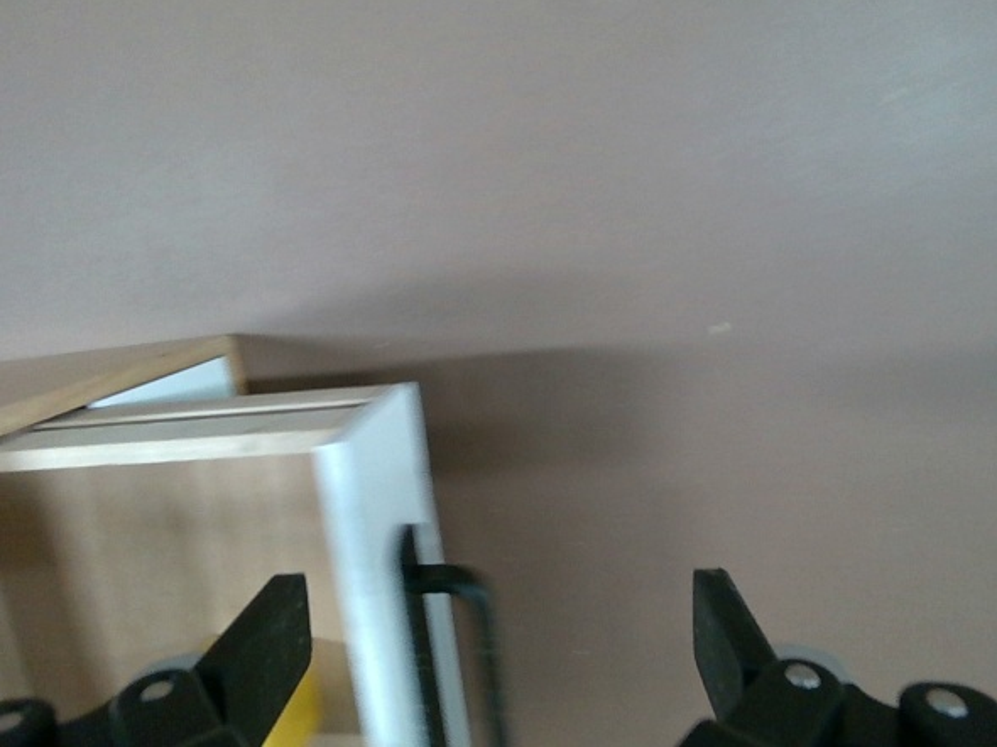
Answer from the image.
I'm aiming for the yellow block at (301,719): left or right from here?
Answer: left
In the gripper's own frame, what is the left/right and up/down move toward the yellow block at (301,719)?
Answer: left 10.8 centimetres, down 14.3 centimetres
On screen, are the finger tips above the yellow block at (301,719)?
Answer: yes
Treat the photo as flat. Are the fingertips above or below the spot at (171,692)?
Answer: above
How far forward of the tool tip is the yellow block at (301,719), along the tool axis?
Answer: approx. 14.2 centimetres
